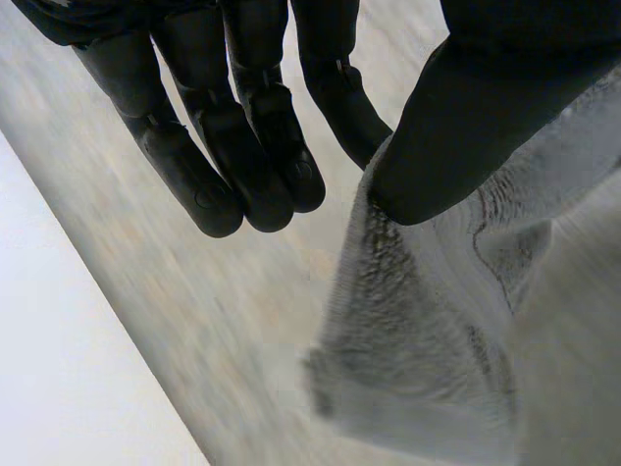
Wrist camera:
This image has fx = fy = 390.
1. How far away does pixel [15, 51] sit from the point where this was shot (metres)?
0.609 m
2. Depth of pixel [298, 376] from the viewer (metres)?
0.499 m
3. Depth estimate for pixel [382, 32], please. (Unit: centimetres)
55.6 cm
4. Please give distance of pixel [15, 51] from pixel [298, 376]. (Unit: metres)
0.665 m
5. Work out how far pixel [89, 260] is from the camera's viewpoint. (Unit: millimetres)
541 mm
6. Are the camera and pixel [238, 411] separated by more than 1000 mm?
no
